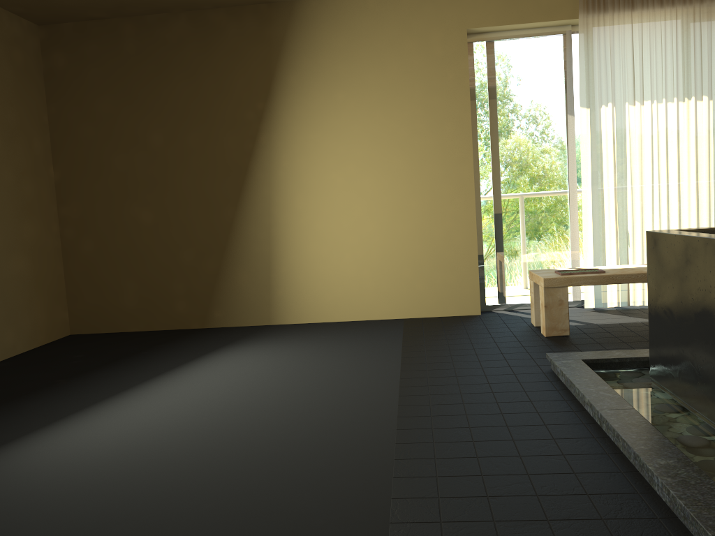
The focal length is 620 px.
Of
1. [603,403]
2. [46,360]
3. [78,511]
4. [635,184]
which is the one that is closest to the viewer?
[78,511]

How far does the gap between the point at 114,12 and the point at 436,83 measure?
2.69 metres

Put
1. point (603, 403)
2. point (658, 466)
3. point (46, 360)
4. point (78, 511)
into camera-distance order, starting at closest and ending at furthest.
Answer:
point (658, 466)
point (78, 511)
point (603, 403)
point (46, 360)

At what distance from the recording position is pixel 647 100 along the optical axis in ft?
15.9

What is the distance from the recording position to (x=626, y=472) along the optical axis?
82.2 inches

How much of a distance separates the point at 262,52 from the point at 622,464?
164 inches

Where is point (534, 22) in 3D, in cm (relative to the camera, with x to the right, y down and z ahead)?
(140, -186, 489)

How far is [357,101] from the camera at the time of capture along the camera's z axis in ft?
16.6

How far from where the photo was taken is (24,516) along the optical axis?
2.05 meters

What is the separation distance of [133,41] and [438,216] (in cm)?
294

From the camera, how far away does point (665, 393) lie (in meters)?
2.81

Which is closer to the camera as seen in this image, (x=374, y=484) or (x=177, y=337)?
(x=374, y=484)

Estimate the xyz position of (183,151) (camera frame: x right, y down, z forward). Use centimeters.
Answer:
(-147, -90, 523)

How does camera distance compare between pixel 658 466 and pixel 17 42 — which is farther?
pixel 17 42

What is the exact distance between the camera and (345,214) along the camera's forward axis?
515 cm

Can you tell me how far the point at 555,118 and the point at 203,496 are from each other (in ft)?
13.7

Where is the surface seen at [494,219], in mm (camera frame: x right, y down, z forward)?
(1156, -330, 5218)

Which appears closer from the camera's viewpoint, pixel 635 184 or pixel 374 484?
pixel 374 484

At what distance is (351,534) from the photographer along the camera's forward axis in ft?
5.90

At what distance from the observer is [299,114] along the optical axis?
5113 millimetres

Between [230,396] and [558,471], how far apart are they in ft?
5.82

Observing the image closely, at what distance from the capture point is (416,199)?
5091mm

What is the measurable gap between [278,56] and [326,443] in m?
3.56
